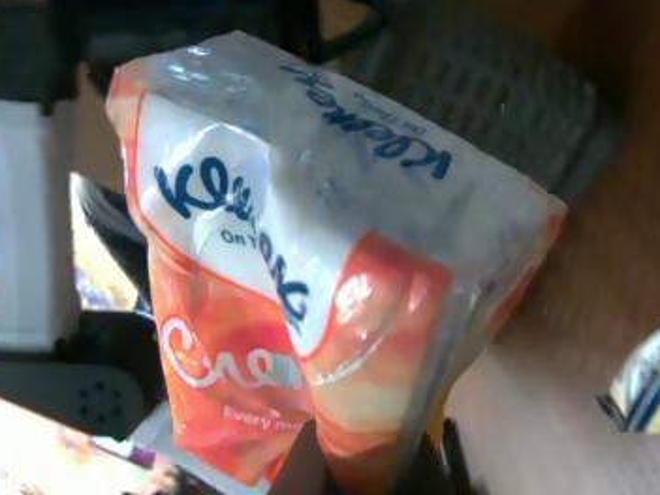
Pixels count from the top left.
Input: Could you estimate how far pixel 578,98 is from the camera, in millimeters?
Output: 633 millimeters
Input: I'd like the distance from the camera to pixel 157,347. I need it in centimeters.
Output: 48.6 centimeters
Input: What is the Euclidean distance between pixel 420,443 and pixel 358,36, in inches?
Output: 12.3 inches
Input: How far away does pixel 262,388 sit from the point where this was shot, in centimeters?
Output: 11.4 centimeters
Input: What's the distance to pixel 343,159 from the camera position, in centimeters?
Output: 8.3 centimeters
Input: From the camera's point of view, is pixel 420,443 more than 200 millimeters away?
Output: no
